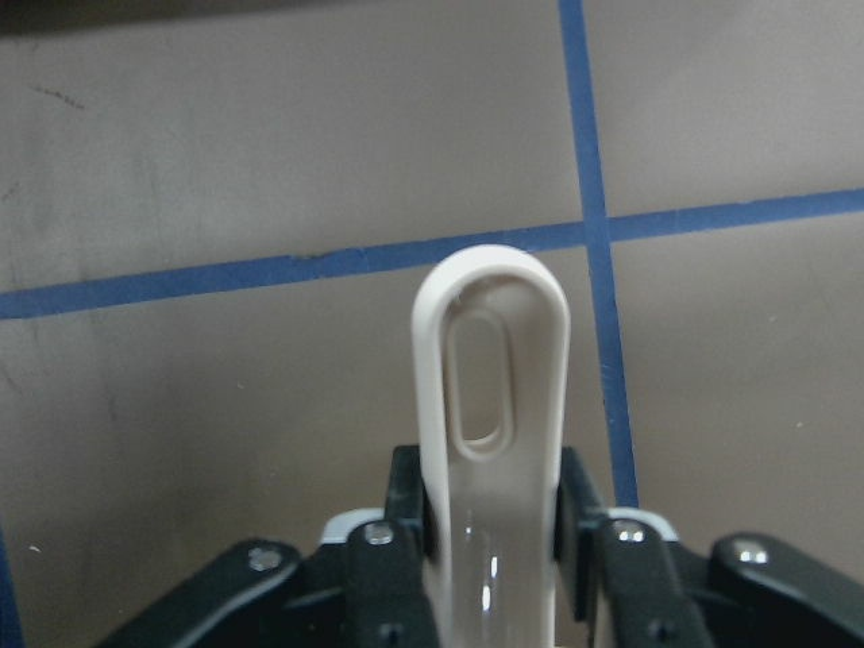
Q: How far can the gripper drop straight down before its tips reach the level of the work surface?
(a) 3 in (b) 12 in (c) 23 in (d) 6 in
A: (a)
